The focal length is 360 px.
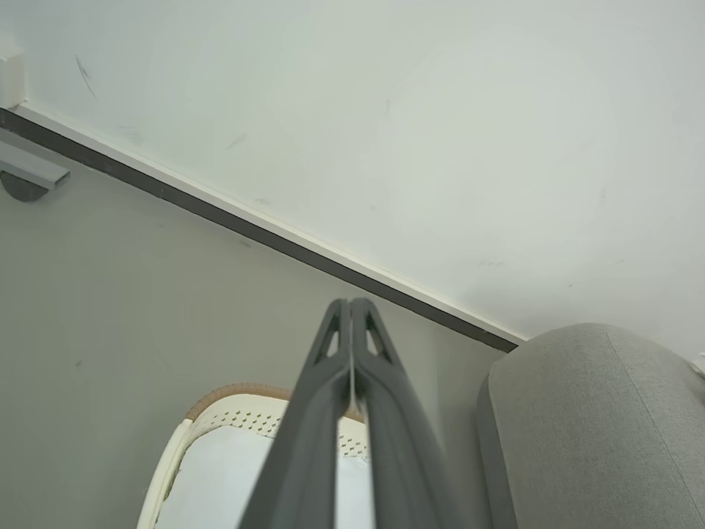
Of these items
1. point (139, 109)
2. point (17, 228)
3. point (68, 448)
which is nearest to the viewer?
point (68, 448)

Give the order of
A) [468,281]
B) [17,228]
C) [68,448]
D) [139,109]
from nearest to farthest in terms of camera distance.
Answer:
[68,448] → [17,228] → [139,109] → [468,281]

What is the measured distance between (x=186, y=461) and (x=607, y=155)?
0.789m

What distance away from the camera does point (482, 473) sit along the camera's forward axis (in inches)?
25.77

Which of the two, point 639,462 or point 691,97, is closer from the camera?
point 639,462

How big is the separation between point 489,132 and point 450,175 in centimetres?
9.4

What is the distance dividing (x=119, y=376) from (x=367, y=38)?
603 mm

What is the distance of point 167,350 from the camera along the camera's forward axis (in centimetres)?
53.1

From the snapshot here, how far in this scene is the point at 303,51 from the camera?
1.818 ft

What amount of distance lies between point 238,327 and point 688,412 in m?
0.671

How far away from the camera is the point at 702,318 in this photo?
0.844 metres

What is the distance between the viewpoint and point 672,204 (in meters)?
0.671

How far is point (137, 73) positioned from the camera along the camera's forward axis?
583 millimetres

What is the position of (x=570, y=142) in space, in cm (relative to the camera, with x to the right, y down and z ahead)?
(37.0, -20.7, 61.6)

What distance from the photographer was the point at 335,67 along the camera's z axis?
1.859 ft

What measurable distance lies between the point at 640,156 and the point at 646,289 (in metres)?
0.345

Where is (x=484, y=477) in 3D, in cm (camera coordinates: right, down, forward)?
(24.6, 39.9, 64.8)

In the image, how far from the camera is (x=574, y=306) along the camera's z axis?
0.852 metres

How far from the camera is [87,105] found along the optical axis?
0.617 meters

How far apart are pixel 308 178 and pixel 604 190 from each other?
548 mm

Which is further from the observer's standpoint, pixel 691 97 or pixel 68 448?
pixel 691 97

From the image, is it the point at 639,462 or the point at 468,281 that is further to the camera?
the point at 468,281

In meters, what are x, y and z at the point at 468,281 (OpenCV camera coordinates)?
(0.264, 0.038, 0.820)
